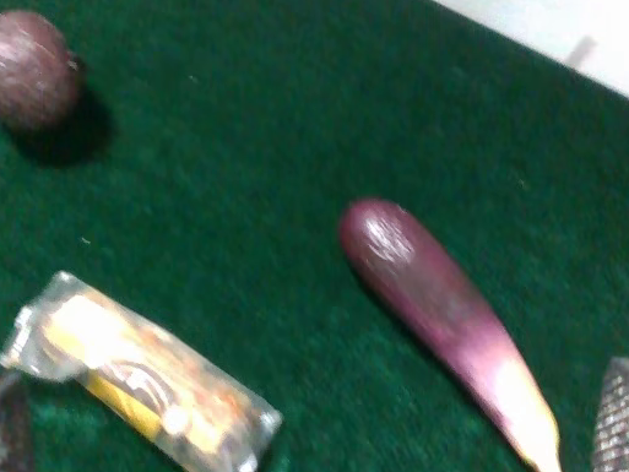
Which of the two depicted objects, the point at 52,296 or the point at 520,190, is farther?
the point at 520,190

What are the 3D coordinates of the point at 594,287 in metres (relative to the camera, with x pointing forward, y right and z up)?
(0.436, 0.160, -0.029)

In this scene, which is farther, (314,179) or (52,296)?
(314,179)

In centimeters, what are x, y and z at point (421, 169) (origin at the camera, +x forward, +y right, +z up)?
(44.8, 6.4, 4.0)

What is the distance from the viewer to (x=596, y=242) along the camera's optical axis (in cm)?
44.8

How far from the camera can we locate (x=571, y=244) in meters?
0.444

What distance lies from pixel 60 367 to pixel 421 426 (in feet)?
0.597

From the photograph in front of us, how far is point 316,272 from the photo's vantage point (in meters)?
0.412

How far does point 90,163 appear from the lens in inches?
16.31

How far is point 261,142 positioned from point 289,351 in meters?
0.125

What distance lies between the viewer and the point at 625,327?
0.430 meters

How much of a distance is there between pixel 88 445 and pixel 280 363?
0.332 ft

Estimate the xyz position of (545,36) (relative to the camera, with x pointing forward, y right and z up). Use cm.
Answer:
(48.9, 14.9, 12.9)

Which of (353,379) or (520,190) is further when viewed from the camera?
(520,190)

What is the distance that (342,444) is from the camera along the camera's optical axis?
1.243ft

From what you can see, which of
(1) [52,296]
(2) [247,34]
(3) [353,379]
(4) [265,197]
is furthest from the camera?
(2) [247,34]

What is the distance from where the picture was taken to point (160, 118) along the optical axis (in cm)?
43.3

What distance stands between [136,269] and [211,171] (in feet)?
0.235

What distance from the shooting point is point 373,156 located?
447 mm

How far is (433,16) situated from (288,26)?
0.098m

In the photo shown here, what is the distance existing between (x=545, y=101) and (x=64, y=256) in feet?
1.011

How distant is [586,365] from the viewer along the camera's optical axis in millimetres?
417

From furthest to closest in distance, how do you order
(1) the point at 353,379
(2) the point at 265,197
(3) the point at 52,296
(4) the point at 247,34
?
(4) the point at 247,34
(2) the point at 265,197
(1) the point at 353,379
(3) the point at 52,296
